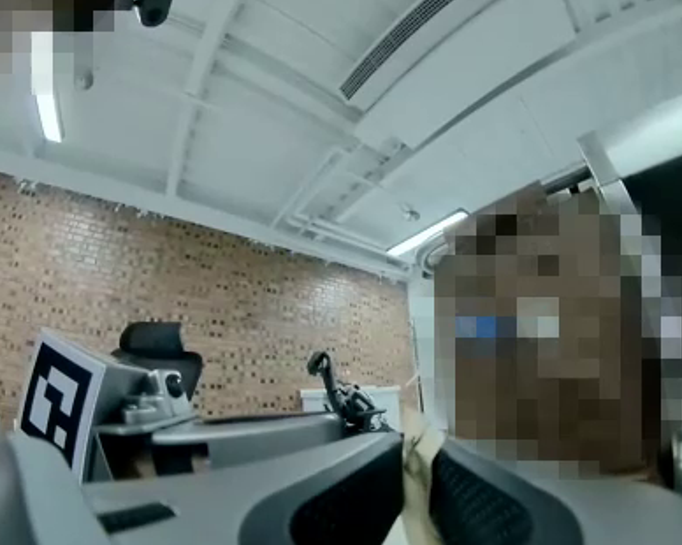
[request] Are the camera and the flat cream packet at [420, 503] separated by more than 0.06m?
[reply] yes
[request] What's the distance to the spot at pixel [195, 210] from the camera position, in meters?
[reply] 2.914m
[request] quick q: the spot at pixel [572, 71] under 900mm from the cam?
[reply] no
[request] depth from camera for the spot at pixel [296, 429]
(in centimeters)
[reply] 13.7cm
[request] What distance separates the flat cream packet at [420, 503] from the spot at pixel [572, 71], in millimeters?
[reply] 2569mm
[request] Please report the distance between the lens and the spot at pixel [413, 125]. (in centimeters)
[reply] 178.7cm
